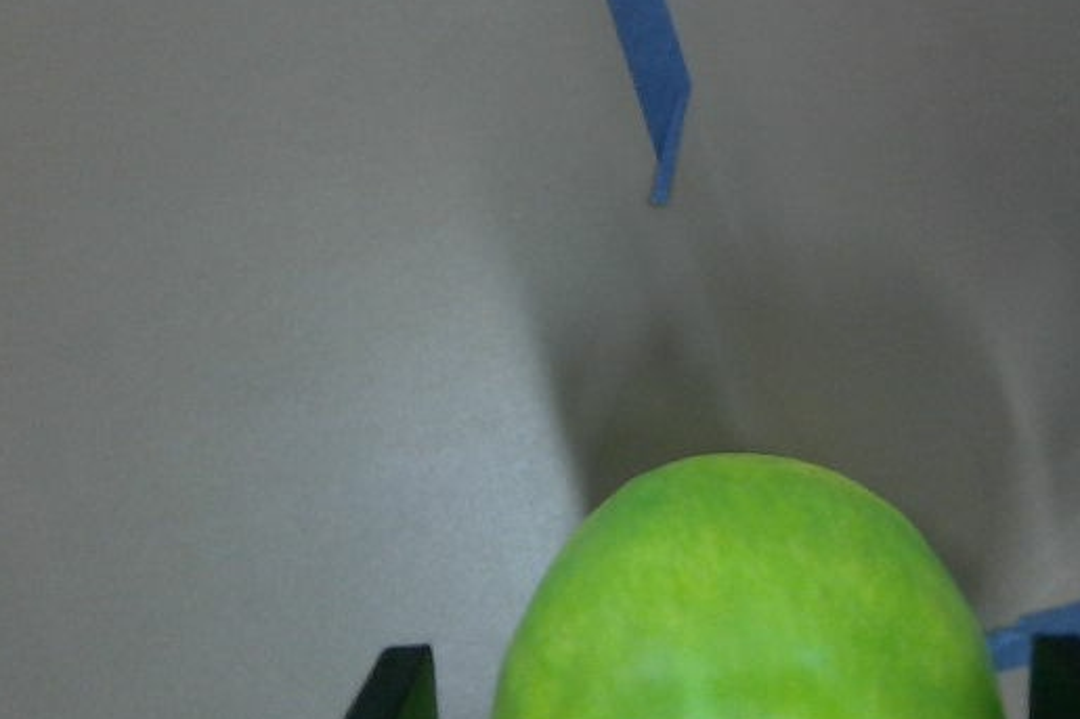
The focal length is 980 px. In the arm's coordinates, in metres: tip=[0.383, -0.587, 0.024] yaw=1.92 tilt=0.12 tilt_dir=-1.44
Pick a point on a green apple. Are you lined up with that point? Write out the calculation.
Green apple: at (745, 640)
Going straight down, the gripper lands at: (726, 661)
Offset right in the image ≈ 0.005 m
Offset up in the image ≈ 0.019 m
Image right, in the arm's axes = (cos(yaw), sin(yaw)) = (cos(1.92), sin(1.92)) = (-0.342, 0.940)
Image up, in the arm's axes = (-sin(yaw), cos(yaw)) = (-0.940, -0.342)
Move = offset right × image right + offset up × image up = 0.005 × (-0.342, 0.940) + 0.019 × (-0.940, -0.342) = (-0.020, -0.002) m
Target = tip + move = (0.383, -0.587) + (-0.020, -0.002) = (0.363, -0.589) m
Length of the move = √((-0.020)² + (-0.002)²) = 0.02010 m
Lined up (within 0.02 m)? 0.02010 ≥ 0.02, so no
